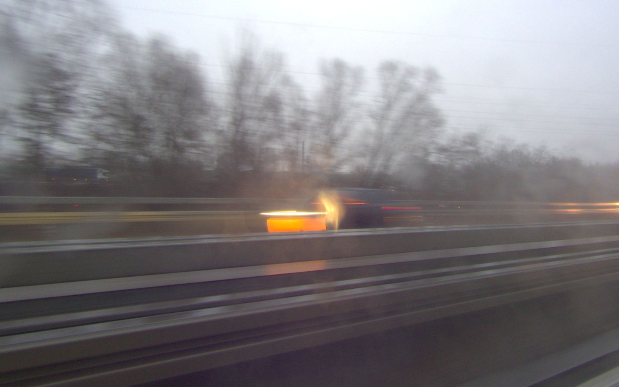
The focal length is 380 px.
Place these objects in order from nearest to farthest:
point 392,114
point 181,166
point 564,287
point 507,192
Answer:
point 564,287 < point 181,166 < point 507,192 < point 392,114

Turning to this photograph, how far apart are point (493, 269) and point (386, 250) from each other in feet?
5.48

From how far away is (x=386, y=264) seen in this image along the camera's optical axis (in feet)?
13.7

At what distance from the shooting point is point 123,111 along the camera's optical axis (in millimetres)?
16338

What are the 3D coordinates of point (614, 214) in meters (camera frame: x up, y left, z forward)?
(-0.31, -4.71, 6.10)

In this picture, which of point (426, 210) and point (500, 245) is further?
point (426, 210)

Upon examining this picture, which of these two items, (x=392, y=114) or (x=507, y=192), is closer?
(x=507, y=192)

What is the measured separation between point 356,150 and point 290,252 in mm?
26815

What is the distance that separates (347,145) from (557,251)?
24900mm

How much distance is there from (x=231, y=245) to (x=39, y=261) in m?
10.2

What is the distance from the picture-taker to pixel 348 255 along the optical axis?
10.4ft

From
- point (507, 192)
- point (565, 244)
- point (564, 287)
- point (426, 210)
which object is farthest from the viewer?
point (507, 192)

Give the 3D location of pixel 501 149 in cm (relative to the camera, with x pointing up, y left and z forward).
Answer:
(300, -1371, 2786)

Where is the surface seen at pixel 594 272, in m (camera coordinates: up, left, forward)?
(-0.97, -3.65, 5.06)

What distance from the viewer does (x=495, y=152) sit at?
28252 millimetres

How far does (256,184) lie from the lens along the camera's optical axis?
18404mm

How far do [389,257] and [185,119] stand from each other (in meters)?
14.9

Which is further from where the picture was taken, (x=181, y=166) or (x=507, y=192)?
(x=507, y=192)

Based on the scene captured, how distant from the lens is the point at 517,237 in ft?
15.0

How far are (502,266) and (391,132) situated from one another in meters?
29.8

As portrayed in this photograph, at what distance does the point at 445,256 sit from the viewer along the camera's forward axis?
165 inches

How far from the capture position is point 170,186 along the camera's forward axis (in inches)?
743

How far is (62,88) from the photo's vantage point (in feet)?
72.8
